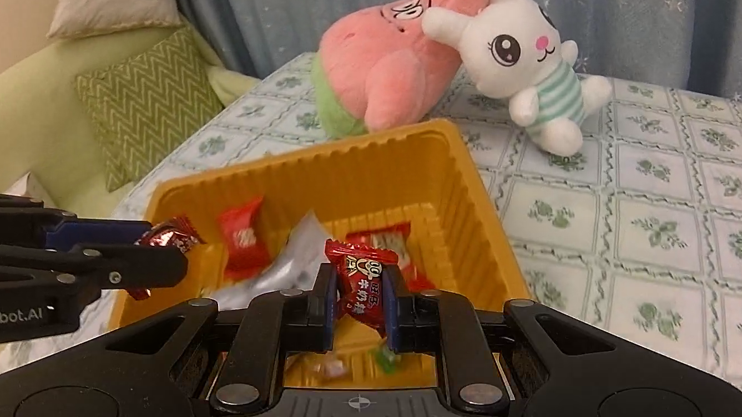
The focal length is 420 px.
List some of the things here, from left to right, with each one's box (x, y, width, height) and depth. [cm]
- beige pillow: [4, 171, 53, 37]; 89.0 cm
- green patterned pillow: [74, 29, 149, 162]; 104.8 cm
- yellow plastic bin: [111, 120, 418, 269]; 34.4 cm

